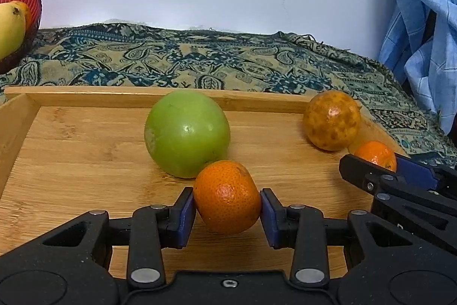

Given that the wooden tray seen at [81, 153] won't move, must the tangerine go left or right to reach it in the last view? left
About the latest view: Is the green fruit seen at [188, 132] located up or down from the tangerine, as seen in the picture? up
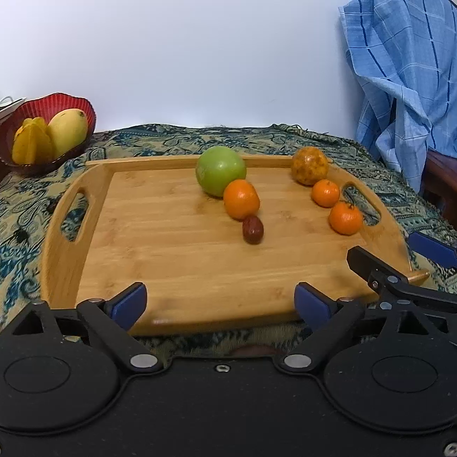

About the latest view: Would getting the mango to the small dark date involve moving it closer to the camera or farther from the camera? closer
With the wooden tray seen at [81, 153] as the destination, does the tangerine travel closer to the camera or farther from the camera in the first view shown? farther
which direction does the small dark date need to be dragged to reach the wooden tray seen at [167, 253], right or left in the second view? left
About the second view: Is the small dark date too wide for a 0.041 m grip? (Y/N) N.
